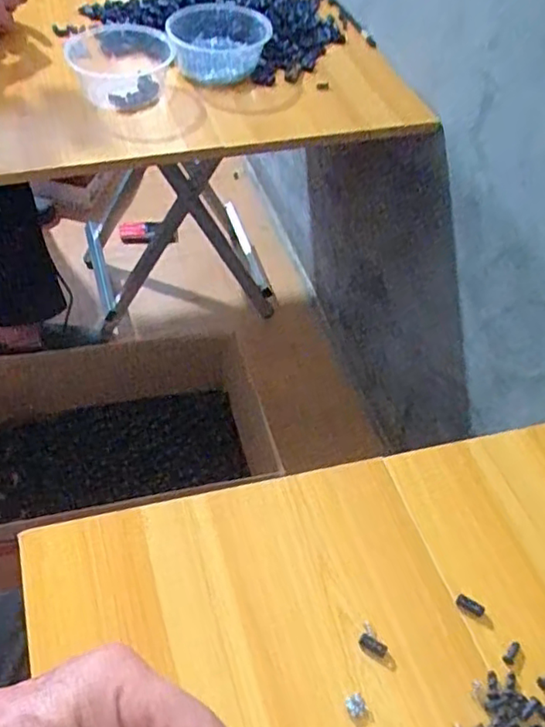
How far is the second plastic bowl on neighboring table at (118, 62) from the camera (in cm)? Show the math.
Edges: (64, 57), (173, 57)
Physical span ≈ 15.3 cm
Span in the image = 173 − 64 = 109 px
Focal length ≈ 610 px
Distance from the camera = focal length × physical span ÷ span in the image = 610 × 15.3 ÷ 109 = 85.6 cm
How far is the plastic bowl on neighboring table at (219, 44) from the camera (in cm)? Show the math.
Edges: (165, 32), (273, 32)
Physical span ≈ 14.9 cm
Span in the image = 273 − 165 = 108 px
Distance from the camera = focal length × physical span ÷ span in the image = 610 × 14.9 ÷ 108 = 84.2 cm
